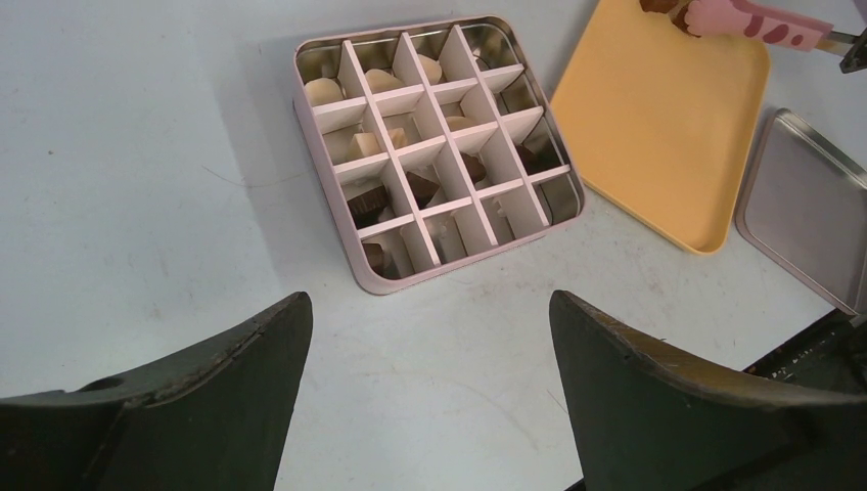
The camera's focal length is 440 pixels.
State the lateral offset of the yellow tray at column 660, row 91 with respect to the gripper tips. (in mm) Answer in JSON. Use signs: + is right. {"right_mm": 245}
What is the projected distance from the fingertips to the chocolate at column 368, row 204 along the approach direction? (in mm) Answer in JSON. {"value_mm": 148}
Horizontal alignment with the pink divided box at column 473, row 115 requires moving which way, left or right? Answer in JSON. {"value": "right"}
Does the end effector need a leftward or rightward shift to align with the chocolate at column 368, row 204? Answer in JSON. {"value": "left"}
